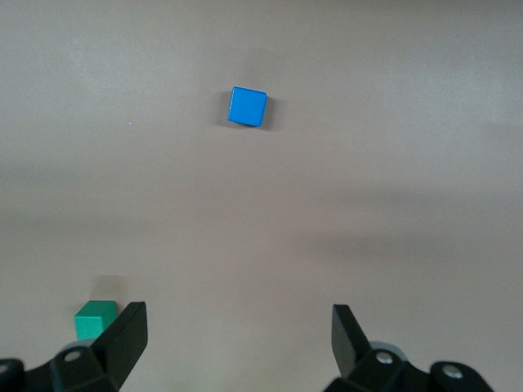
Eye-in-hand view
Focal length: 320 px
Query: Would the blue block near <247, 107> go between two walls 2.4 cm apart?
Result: Nope
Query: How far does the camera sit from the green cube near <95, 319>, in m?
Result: Depth: 0.541 m.
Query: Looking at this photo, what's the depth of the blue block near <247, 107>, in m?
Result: 0.456 m from the camera.
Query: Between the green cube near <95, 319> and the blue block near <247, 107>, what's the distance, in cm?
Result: I'd say 44.1 cm.
